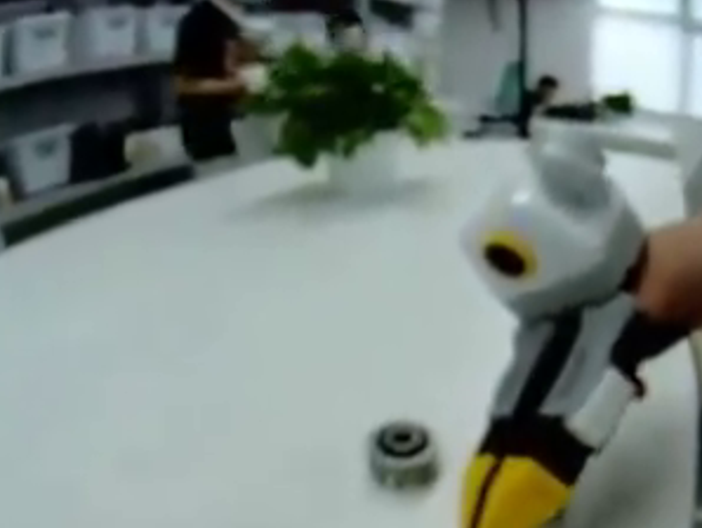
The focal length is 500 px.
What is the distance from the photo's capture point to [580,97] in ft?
14.710

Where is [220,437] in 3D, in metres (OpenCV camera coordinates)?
(-0.090, 0.113, 0.315)

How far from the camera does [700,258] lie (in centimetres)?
21.3

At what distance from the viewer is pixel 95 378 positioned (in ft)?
1.303

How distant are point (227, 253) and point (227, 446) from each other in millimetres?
417

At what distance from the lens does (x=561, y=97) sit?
4.593 m

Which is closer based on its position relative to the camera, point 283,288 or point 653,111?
point 283,288

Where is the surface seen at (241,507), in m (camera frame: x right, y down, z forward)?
(-0.065, 0.135, 0.254)

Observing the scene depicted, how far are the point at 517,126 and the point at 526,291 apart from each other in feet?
6.900

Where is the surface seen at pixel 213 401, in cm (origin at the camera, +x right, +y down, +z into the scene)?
(-10.5, 10.0, 35.6)

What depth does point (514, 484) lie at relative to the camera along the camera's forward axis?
17.9 centimetres

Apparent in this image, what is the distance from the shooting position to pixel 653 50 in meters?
3.957

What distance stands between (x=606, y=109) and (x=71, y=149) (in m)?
3.773

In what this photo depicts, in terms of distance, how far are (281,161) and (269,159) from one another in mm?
39

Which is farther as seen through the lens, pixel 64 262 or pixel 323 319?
pixel 64 262

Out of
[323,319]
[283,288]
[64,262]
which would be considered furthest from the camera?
[64,262]

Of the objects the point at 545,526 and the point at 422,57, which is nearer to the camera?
the point at 545,526

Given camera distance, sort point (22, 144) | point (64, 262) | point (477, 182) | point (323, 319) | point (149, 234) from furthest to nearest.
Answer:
1. point (22, 144)
2. point (477, 182)
3. point (149, 234)
4. point (64, 262)
5. point (323, 319)

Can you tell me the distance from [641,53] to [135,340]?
5.165m

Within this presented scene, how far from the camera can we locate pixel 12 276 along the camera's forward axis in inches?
28.24

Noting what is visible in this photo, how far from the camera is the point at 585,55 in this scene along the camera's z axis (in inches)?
171.43

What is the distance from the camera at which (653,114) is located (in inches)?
162.06
